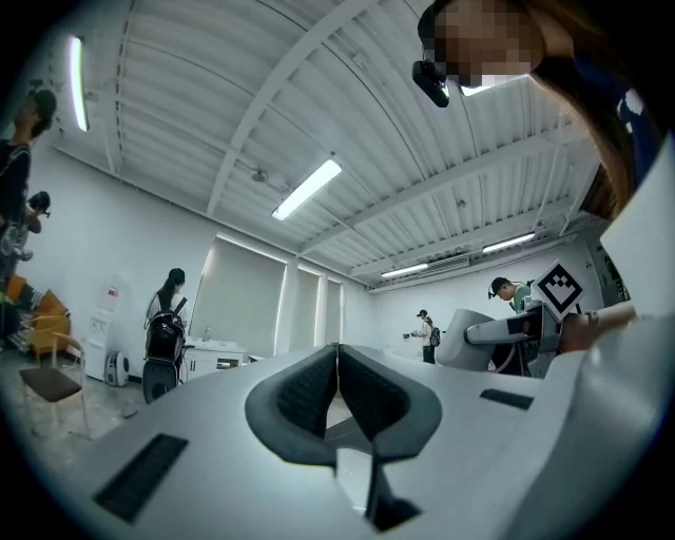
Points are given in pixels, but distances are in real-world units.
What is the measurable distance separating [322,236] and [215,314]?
2.57 metres

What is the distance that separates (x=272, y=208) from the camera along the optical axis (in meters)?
2.63

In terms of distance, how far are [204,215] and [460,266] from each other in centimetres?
625.6

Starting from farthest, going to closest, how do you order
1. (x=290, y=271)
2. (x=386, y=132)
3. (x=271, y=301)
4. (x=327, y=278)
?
(x=327, y=278) → (x=290, y=271) → (x=271, y=301) → (x=386, y=132)

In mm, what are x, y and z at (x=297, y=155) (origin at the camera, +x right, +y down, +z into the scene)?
(-504, -1430, 1735)

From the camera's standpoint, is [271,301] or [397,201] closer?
[397,201]

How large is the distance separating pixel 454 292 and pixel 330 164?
478.5 cm

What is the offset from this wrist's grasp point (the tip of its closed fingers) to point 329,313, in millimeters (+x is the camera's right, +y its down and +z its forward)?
(-247, 1247, 4360)

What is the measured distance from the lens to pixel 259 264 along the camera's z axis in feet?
10.93

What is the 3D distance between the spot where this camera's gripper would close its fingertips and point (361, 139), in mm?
2119

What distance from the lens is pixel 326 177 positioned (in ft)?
5.31

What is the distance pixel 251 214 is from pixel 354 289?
3.83 meters

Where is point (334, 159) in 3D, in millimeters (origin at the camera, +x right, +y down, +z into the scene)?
(-32, -1132, 1466)

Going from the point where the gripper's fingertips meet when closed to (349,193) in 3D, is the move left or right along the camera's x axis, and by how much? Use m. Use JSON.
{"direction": "right", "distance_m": 0.173}

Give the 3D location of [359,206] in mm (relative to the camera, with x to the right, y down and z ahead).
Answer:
(358, -1058, 2577)

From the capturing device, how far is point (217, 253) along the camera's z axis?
267.8 cm

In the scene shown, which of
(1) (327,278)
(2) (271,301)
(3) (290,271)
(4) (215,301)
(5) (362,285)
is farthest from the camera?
(5) (362,285)

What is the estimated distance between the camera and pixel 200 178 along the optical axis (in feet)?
6.10

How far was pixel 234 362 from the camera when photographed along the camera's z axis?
189.5cm

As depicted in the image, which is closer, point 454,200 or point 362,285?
point 454,200

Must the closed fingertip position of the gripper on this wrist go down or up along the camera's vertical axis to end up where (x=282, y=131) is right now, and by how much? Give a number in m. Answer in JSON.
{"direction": "up", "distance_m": 1.618}

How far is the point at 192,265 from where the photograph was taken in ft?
7.33

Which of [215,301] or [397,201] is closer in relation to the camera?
[397,201]

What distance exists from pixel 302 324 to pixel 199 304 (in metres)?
2.28

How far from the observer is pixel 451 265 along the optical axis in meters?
3.91

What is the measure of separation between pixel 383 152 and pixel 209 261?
3365 millimetres

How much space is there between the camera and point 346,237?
11.367 ft
